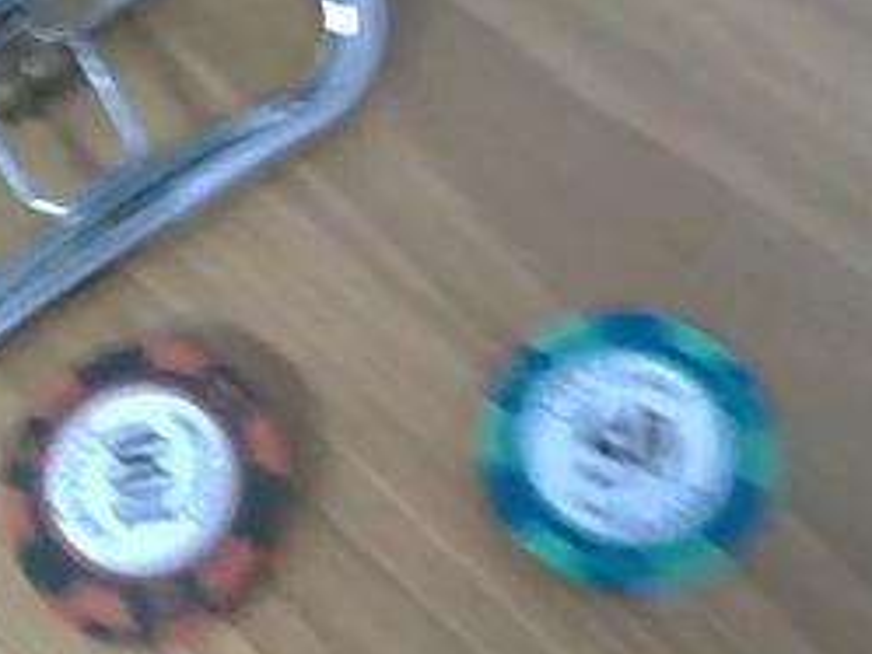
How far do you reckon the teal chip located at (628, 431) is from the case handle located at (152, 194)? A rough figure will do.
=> It's about 0.08 m.
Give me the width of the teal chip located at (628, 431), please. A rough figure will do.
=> roughly 0.04 m
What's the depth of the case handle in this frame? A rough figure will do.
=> Looks like 0.20 m.
